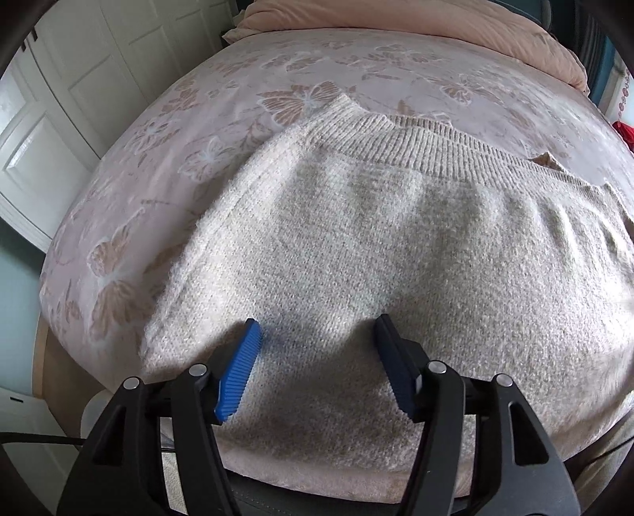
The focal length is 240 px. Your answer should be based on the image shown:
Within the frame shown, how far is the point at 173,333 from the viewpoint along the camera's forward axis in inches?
4.02

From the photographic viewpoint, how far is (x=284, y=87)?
29.9 cm

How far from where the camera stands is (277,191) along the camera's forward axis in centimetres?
15.6

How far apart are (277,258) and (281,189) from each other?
5.1 centimetres

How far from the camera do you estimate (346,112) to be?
19.0cm

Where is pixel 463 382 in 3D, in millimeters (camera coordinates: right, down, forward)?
(48, 40, 61)

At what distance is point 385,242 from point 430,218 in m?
0.034

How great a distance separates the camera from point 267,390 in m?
0.104

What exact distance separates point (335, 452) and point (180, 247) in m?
0.179

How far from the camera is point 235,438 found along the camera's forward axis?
3.71 inches

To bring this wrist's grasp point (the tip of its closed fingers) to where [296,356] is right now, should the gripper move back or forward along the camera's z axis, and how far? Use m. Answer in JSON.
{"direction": "back", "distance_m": 0.021}

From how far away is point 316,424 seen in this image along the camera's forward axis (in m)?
0.093

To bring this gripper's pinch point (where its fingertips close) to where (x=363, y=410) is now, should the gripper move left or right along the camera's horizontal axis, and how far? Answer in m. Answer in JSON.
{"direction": "right", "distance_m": 0.022}

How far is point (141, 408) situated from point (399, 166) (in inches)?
7.62

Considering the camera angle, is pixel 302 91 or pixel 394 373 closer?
pixel 394 373

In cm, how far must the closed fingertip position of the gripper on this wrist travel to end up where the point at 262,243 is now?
5.3

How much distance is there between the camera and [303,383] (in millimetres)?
103

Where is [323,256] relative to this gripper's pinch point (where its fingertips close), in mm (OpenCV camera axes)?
(5, -36, 2)

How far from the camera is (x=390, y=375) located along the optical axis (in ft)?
0.286

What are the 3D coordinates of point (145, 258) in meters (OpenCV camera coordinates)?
(-0.150, 0.000, 0.178)

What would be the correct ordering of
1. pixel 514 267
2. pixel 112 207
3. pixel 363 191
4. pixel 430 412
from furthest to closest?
pixel 112 207 → pixel 363 191 → pixel 514 267 → pixel 430 412

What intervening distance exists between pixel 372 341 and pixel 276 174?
0.122 m

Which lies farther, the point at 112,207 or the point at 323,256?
the point at 112,207

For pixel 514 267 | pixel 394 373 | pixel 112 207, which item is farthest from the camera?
pixel 112 207

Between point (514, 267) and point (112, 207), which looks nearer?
point (514, 267)

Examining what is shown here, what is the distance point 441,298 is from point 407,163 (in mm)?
102

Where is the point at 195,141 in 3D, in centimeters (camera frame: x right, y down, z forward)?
(-15.0, -14.7, 25.2)
